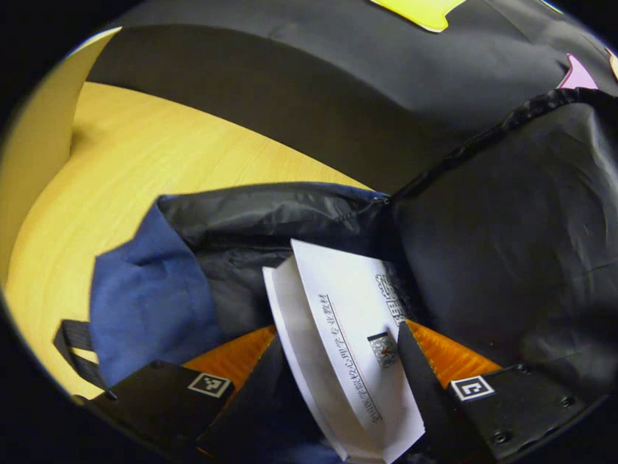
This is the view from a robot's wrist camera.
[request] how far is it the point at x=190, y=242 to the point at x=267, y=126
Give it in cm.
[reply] 29.7 centimeters
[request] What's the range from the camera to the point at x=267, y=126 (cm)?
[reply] 35.7 centimeters
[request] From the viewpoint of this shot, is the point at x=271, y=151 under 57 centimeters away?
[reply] yes
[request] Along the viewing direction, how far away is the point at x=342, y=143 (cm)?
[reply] 36.5 centimeters
